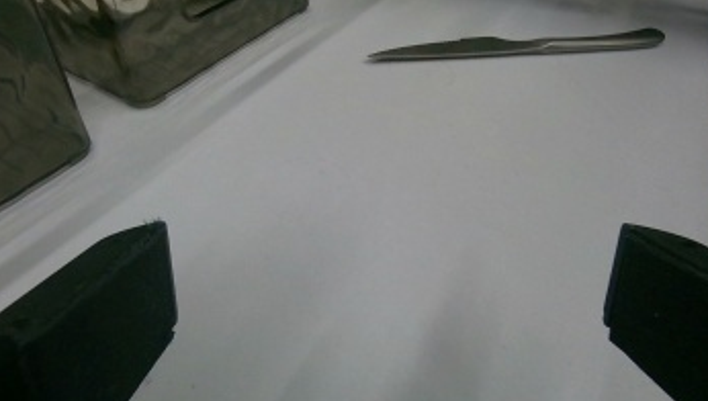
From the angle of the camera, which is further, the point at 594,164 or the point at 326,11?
the point at 326,11

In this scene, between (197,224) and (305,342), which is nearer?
(305,342)

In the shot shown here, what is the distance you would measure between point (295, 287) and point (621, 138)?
0.637 feet

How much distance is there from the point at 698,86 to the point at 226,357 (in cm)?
32.7

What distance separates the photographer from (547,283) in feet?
0.556

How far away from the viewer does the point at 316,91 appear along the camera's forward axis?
238 mm

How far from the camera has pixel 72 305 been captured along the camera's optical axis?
0.060 meters

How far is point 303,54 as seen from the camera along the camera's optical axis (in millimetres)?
262

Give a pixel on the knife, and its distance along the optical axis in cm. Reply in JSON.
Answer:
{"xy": [518, 46], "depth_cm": 29.2}

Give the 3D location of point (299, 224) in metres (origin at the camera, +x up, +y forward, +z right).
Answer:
(-0.009, 0.176, -0.022)

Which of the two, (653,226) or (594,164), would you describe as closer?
(653,226)

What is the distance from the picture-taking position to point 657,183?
0.712 feet

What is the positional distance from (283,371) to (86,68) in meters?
0.175

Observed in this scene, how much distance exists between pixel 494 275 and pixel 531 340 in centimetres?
2.7

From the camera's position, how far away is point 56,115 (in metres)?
0.167

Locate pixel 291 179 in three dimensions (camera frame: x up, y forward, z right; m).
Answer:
(0.009, 0.193, -0.027)

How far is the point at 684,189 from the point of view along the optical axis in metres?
0.216

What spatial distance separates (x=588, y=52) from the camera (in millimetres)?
303
